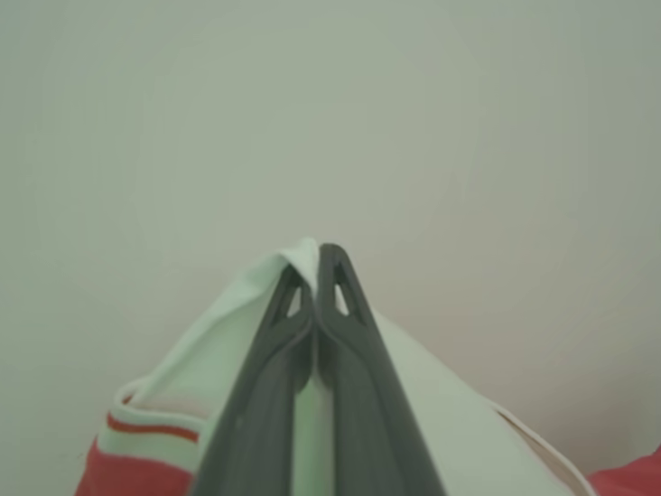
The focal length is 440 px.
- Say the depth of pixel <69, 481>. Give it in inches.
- approximately 8.0 in
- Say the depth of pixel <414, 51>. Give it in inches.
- approximately 11.0 in
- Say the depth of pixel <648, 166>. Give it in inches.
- approximately 15.4 in
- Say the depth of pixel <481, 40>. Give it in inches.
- approximately 11.9 in
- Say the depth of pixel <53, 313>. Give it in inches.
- approximately 7.4 in
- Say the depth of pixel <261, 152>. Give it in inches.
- approximately 9.1 in
